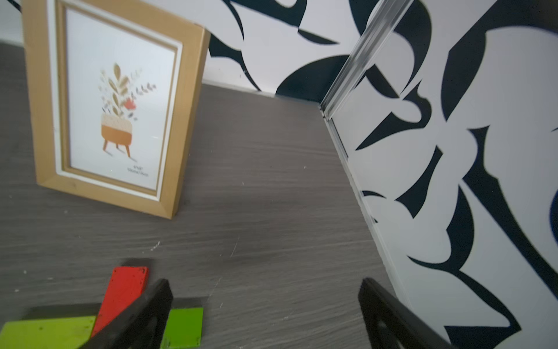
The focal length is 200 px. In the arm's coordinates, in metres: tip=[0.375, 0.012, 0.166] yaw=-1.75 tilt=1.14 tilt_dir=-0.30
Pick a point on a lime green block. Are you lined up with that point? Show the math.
Lime green block: at (51, 333)
Spot straight below the gripper: (231, 315)
Error right in the image ≈ -0.147 m
Error up in the image ≈ -0.019 m
Image right, in the arm's axes = (cos(yaw), sin(yaw)) = (cos(-1.75), sin(-1.75)) = (-0.178, -0.984)
Image up, in the arm's axes = (-sin(yaw), cos(yaw)) = (0.984, -0.178)
Move = error right × image right + error up × image up = -0.147 × (-0.178, -0.984) + (-0.019) × (0.984, -0.178) = (0.007, 0.148) m
New position = tip + move = (0.375, 0.012) + (0.007, 0.148) = (0.382, 0.160) m
Length of the move = √(0.007² + 0.148²) = 0.148 m
Lined up (within 0.02 m)? 0.148 ≥ 0.02, so no
